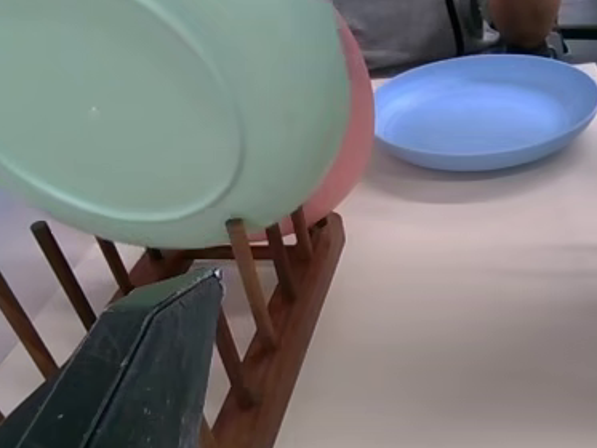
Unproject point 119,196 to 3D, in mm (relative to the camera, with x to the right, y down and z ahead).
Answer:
(-77, -12, 286)

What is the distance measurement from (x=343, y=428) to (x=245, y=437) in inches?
1.90

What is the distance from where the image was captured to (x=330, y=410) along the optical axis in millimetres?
309

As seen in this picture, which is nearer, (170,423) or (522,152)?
(170,423)

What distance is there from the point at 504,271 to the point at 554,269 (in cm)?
3.0

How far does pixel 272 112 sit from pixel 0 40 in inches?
3.86

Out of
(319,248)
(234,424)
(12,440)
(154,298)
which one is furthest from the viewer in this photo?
(319,248)

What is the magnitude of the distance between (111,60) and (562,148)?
348mm

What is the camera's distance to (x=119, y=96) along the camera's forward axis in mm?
247

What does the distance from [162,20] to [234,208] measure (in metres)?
0.090

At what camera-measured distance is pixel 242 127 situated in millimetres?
242

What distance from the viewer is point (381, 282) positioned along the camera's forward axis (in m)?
0.384

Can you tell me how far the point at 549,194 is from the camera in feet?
1.420

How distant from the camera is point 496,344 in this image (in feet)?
1.061

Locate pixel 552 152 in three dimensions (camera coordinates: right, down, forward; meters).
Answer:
(0.192, -0.054, 0.459)

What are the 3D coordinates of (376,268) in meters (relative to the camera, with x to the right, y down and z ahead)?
(0.050, 0.028, 0.397)

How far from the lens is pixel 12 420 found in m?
0.066

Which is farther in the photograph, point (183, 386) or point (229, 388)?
point (229, 388)

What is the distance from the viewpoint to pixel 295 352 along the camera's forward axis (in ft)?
1.084

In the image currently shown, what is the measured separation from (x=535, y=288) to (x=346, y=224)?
141 mm

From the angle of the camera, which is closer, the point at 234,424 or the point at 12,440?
the point at 12,440

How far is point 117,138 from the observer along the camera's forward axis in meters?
0.262

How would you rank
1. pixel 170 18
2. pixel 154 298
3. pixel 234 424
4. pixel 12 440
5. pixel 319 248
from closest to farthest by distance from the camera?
pixel 12 440
pixel 154 298
pixel 170 18
pixel 234 424
pixel 319 248
